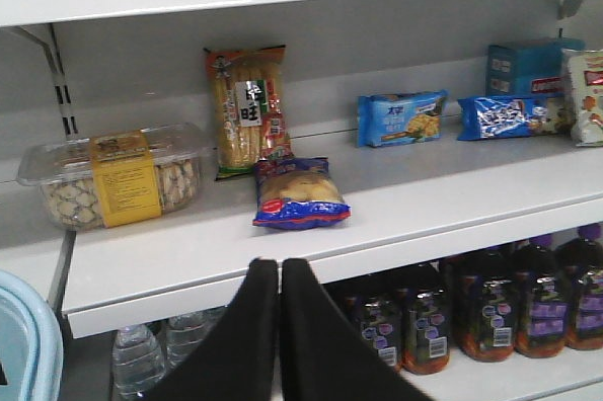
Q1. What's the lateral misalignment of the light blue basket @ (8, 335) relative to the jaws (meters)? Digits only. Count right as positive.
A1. -0.143

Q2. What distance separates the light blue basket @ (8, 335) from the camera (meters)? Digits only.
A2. 0.271

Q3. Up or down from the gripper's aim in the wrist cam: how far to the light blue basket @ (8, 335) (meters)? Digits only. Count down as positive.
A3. 0.108

